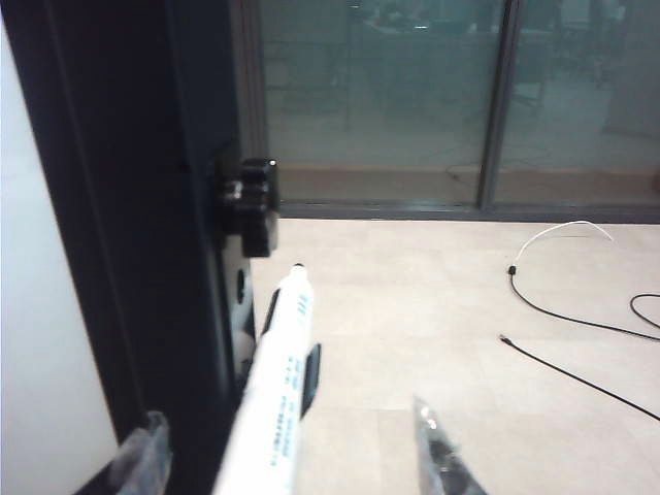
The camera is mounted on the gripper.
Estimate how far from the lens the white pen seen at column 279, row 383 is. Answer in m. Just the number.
0.114
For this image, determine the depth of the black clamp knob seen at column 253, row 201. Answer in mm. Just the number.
94
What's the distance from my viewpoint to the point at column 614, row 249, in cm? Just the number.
202.9
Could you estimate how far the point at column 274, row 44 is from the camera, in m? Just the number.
1.858
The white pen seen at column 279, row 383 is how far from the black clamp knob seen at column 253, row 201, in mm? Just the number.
46
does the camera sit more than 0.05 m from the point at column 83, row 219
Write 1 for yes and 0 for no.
1
